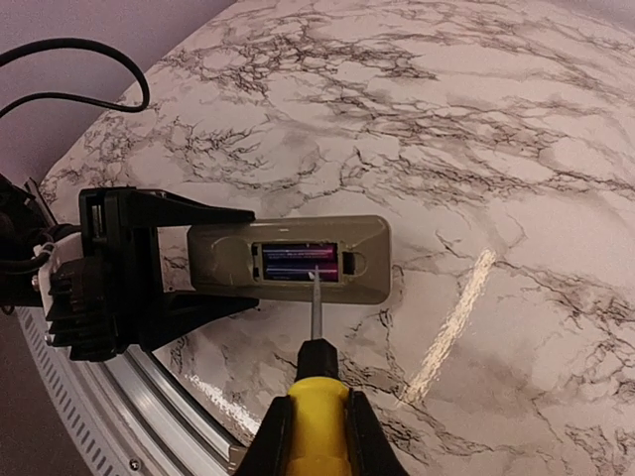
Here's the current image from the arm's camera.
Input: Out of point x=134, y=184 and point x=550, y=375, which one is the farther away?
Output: Point x=134, y=184, I'd say.
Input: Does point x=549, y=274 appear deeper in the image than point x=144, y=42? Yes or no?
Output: No
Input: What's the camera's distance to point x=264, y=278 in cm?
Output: Depth: 19.7 cm.
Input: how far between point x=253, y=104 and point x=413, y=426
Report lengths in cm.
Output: It comes to 37.0 cm.
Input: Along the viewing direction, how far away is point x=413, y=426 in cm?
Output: Somewhere near 18.2 cm.
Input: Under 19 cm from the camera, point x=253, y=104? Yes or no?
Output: No
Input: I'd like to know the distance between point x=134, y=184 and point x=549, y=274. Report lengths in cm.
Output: approx 43.6 cm
